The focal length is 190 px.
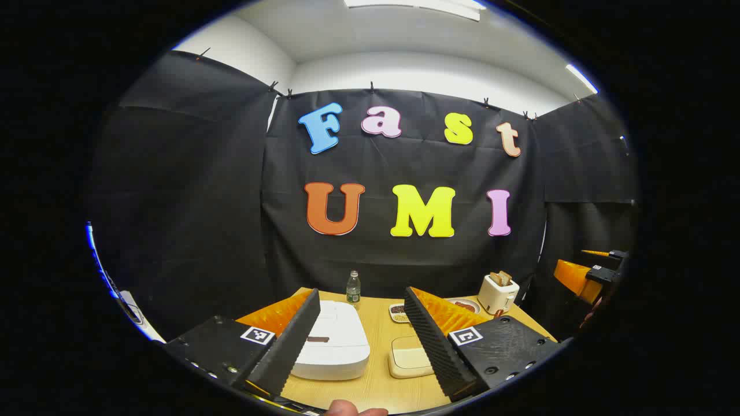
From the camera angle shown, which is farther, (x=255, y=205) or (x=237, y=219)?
(x=255, y=205)

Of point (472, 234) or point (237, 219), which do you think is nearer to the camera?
point (237, 219)

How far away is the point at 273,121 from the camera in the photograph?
0.932 meters

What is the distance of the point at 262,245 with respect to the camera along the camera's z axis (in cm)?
88.8

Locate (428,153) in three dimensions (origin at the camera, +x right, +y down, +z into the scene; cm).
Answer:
(31.7, -33.7, 89.7)

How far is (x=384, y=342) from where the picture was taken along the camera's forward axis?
18.16 inches

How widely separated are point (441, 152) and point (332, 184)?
2.001 ft

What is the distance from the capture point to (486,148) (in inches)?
33.20

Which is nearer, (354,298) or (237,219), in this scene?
(354,298)

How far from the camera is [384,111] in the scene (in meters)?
0.914

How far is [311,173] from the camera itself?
933 mm

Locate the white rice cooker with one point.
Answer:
(330, 341)

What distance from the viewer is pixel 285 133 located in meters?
0.934

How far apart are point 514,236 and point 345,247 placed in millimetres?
921

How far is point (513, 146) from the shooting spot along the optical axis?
0.783 meters

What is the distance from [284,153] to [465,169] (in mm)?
1013

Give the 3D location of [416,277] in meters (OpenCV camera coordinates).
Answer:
(0.252, 0.397, 0.888)

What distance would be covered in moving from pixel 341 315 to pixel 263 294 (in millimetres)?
705
